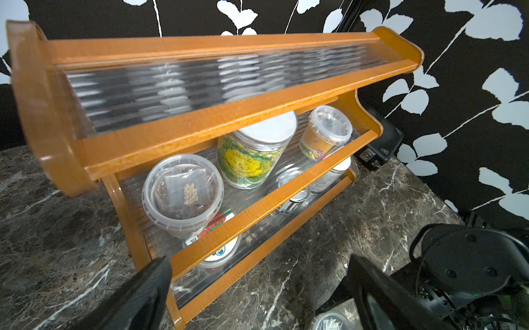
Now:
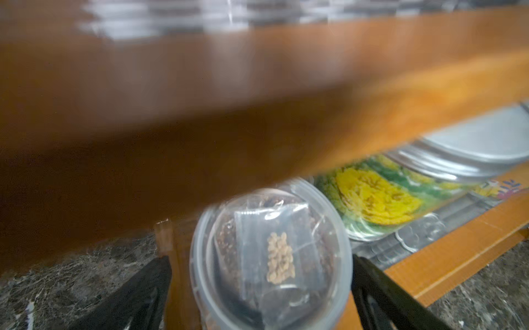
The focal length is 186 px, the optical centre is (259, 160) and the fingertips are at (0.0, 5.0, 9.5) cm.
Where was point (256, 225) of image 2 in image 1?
[177, 182]
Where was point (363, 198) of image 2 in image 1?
[237, 164]
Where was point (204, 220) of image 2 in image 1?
[147, 183]
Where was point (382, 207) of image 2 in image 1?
[246, 167]
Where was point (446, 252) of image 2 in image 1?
[288, 188]
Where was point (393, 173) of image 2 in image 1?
[243, 150]
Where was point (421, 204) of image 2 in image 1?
[260, 163]
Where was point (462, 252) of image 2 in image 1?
[295, 187]
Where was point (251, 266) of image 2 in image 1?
[176, 200]
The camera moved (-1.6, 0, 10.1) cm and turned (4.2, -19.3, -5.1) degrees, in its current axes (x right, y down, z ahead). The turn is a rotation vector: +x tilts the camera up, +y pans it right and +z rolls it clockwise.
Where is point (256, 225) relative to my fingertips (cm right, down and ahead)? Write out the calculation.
In image 1: (177, 182)
Lens distortion: small
Without the rotation = (177, 182) rotated by (-4.2, 19.3, 5.1) degrees = (242, 189)
Parallax in y = 189 − 225 = -36 px
Pixels from centre = 189 − 160 = 29 px
Depth = (focal length × move down − pixels from centre × move ahead) ÷ parallax = (186 × 0 − 29 × 10.1) ÷ (-36) = (0 − 292.9) ÷ (-36) = -292.9 ÷ (-36) = 8.1 cm
Right of the camera ≈ -0.2 cm
Down from the camera ≈ 2.7 cm
From the fingertips = (right, down, depth) − fingertips = (-0.2, 2.7, 8.1) − (0.0, 5.0, 9.5) = (-0.2, -2.3, -1.4) cm
Is that point where the fingertips would close? no
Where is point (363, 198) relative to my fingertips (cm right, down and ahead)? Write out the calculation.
In image 1: (237, 164)
Lens distortion: small
Without the rotation = (237, 164) rotated by (-4.2, 19.3, 5.1) degrees = (299, 179)
Parallax in x = 299 − 363 = -64 px
Pixels from centre = 299 − 259 = 40 px
Depth = (focal length × move right − pixels from centre × move ahead) ÷ parallax = (186 × (-1.6) − 40 × 10.1) ÷ (-64) = (-297.6 − 404) ÷ (-64) = -701.6 ÷ (-64) = 11.0 cm
Right of the camera = (x − centre x) × depth ÷ focal length = (363 − 259) × 11.0 ÷ 186 = 6.2 cm
Down from the camera = (y − centre y) × depth ÷ focal length = (198 − 160) × 11.0 ÷ 186 = 2.2 cm
From the fingertips = (right, down, depth) − fingertips = (6.2, 2.2, 11.0) − (0.0, 5.0, 9.5) = (6.2, -2.8, 1.5) cm
Is that point where the fingertips would close? no
